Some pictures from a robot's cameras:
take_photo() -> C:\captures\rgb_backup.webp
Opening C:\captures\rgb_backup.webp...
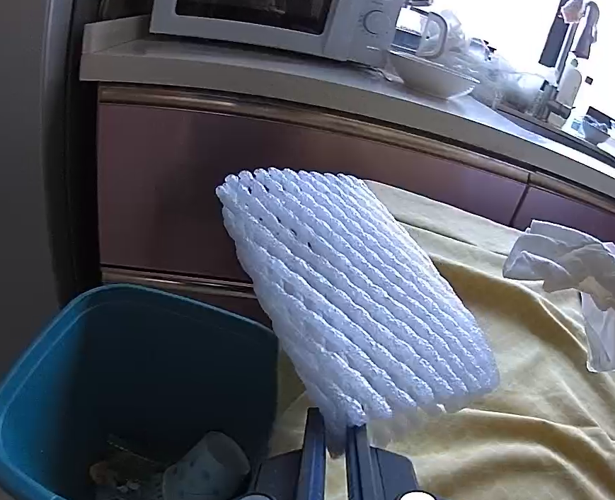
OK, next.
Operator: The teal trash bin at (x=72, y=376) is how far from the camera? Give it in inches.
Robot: 12.2 inches
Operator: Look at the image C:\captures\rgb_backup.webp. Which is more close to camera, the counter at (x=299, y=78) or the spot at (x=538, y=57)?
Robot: The counter at (x=299, y=78)
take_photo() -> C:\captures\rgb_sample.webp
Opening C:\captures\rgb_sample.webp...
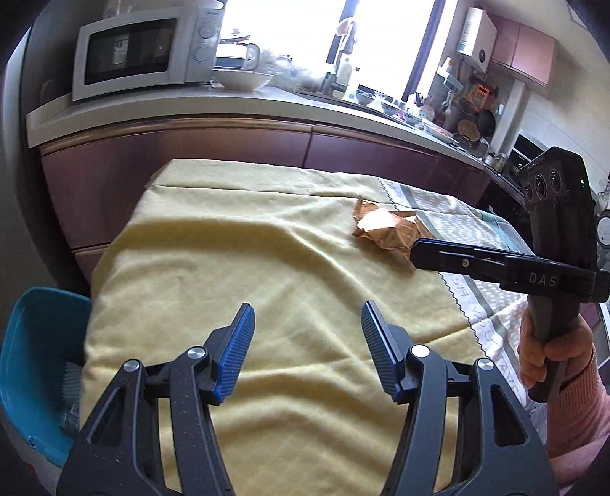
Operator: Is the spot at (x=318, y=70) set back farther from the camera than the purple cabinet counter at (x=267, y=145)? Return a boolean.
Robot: True
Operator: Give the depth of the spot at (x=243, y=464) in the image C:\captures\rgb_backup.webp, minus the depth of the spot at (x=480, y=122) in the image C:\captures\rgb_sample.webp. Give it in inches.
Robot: -41.8 inches
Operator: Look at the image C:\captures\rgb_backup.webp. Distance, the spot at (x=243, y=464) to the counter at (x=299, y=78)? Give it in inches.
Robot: 19.5 inches
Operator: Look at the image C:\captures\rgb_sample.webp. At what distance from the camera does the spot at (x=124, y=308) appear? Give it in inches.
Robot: 5.3 inches
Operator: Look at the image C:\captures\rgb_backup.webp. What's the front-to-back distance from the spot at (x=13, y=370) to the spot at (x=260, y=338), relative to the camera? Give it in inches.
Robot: 3.5 inches
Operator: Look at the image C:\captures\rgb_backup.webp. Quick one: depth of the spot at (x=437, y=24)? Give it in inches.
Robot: 39.3 inches
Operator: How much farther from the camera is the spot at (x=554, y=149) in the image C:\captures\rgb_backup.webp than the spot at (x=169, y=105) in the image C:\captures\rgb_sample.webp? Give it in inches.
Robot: 12.8 inches
